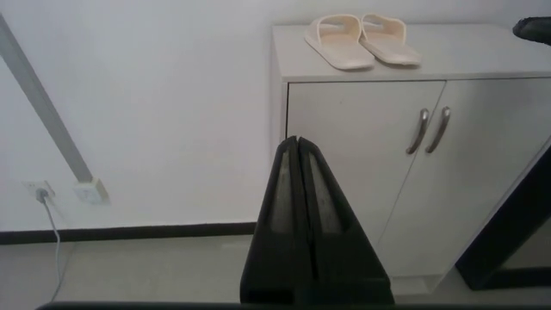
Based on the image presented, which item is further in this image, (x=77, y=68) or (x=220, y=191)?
(x=220, y=191)

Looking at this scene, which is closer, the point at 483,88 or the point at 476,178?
the point at 483,88

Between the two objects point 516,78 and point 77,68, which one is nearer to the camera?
point 516,78

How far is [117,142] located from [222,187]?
28.9 centimetres

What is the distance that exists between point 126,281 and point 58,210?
28.3 cm

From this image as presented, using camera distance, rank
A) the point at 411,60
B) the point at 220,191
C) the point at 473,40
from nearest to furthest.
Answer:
the point at 411,60, the point at 473,40, the point at 220,191

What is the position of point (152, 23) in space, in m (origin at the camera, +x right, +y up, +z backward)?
(-0.230, 0.254, -0.527)

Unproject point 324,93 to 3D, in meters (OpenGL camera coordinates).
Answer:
(0.065, 0.084, -0.365)

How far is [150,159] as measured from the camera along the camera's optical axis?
71.8cm

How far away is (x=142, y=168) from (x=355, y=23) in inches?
23.90

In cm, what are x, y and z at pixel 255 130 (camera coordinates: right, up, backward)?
(-4.7, 6.6, -68.5)

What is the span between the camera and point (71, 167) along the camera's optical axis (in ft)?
2.273

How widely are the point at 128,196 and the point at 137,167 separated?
12.1cm

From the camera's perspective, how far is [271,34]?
1.712 feet

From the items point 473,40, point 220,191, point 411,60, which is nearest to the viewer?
point 411,60

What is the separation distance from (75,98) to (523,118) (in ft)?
2.746

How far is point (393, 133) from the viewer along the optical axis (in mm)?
423

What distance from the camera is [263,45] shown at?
56.4 cm

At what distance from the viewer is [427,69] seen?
1.246 ft

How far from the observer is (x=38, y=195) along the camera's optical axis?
2.476 feet

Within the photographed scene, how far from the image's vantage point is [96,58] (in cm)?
55.6

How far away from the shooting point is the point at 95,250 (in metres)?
0.869

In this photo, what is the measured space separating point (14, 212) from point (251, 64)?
812 millimetres
